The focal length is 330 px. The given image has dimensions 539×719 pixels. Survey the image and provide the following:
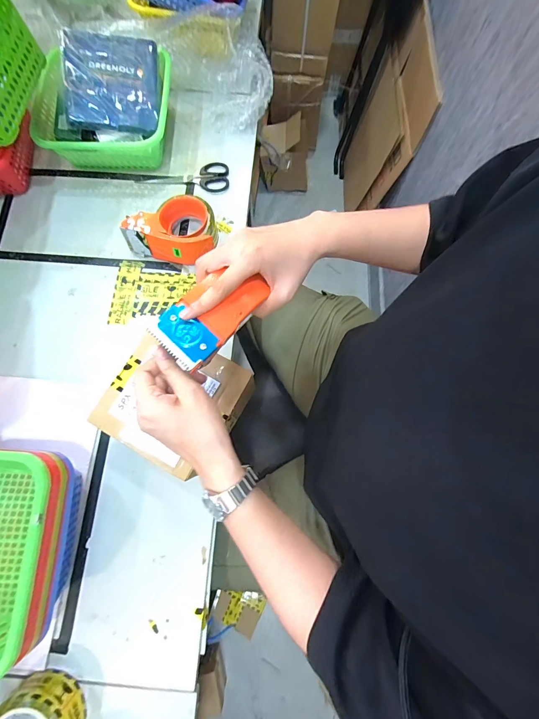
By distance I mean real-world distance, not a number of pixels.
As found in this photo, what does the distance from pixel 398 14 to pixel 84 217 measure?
48.45 inches

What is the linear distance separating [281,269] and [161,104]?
1.507ft

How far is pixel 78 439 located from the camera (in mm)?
504

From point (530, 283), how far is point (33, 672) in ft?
2.260

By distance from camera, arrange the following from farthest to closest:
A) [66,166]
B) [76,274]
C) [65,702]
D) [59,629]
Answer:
1. [66,166]
2. [76,274]
3. [59,629]
4. [65,702]

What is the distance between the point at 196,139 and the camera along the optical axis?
63.3 cm

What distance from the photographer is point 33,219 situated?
0.597 metres

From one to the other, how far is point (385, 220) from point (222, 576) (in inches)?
22.15

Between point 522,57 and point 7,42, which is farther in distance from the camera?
point 522,57

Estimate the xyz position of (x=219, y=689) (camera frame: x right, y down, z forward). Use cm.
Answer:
(-14.5, 96.1, 94.9)

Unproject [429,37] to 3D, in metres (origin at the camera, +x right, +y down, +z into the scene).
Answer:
(0.427, -0.860, 0.871)

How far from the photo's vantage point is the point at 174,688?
0.425 m

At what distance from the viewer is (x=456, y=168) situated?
0.743 meters

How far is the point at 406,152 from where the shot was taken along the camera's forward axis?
3.366 feet

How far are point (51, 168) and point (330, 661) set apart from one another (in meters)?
0.855

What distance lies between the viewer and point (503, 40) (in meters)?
0.653

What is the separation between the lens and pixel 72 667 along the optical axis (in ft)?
1.424

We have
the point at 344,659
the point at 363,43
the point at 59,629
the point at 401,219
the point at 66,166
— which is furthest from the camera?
the point at 363,43

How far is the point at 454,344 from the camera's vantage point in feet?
0.750

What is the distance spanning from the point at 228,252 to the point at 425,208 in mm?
232

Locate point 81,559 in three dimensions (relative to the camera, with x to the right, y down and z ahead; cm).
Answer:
(-26.5, 28.3, 46.1)

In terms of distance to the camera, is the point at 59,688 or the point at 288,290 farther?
the point at 59,688

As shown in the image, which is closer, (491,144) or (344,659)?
(344,659)
